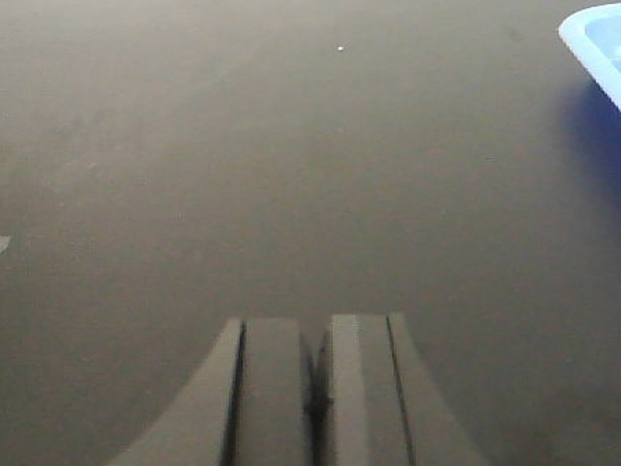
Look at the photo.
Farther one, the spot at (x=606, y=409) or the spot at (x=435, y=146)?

spot at (x=435, y=146)

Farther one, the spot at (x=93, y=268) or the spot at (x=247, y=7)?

spot at (x=247, y=7)

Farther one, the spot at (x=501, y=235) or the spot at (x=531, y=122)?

spot at (x=531, y=122)

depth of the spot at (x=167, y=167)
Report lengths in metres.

0.407

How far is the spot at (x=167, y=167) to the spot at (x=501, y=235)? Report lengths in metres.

0.200

